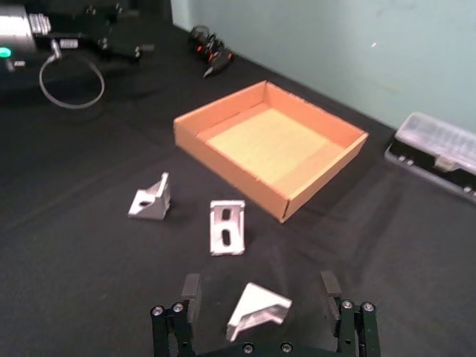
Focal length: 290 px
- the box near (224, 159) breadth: 0.21 m
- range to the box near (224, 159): 0.37 m
